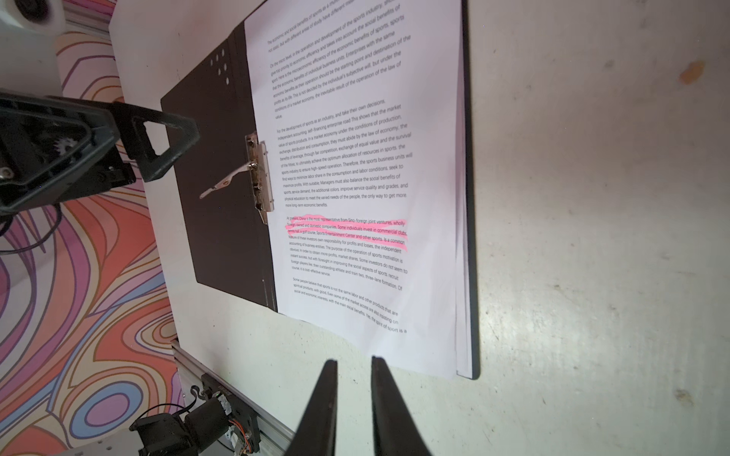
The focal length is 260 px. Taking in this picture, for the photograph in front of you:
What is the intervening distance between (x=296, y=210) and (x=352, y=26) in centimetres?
15.7

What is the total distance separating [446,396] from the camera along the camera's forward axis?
198 millimetres

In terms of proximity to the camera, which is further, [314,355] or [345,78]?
[314,355]

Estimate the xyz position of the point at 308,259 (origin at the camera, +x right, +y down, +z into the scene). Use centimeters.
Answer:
(-4.8, 3.3, 26.8)

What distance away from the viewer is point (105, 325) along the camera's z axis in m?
0.580

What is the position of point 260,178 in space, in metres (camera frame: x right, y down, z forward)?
(-0.107, -0.051, 0.294)

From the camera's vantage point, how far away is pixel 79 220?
0.556m

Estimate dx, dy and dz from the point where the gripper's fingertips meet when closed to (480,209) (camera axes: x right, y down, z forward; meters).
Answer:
(0.080, -0.060, 0.066)

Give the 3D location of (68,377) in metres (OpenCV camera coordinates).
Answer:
(-0.596, 0.299, 0.534)

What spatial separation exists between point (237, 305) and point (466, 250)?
0.354 metres

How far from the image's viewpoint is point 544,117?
0.133 m

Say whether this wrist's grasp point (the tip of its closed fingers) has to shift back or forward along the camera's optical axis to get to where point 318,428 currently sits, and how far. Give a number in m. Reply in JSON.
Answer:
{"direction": "back", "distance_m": 0.031}

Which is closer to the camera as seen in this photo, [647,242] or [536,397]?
[647,242]

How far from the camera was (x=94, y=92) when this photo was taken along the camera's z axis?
580 mm

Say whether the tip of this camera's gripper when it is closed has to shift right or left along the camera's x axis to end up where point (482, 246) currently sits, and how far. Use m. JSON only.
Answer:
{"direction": "right", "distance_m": 0.083}

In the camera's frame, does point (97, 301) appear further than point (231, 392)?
Yes

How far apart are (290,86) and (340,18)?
0.071 meters

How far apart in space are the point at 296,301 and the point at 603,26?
0.301 m

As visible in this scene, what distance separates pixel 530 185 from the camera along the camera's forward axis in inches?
5.59

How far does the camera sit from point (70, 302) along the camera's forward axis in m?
0.542

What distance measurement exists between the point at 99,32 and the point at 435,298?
0.888m

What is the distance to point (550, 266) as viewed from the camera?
0.468 ft

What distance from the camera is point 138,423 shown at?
1.273 feet

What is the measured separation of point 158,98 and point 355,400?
541 mm

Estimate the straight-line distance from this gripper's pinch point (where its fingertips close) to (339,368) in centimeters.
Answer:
20.0

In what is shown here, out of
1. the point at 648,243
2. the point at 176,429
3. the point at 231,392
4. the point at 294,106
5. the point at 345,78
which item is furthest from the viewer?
the point at 231,392

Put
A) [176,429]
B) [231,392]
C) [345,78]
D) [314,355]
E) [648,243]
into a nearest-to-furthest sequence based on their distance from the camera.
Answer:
[648,243]
[345,78]
[314,355]
[176,429]
[231,392]
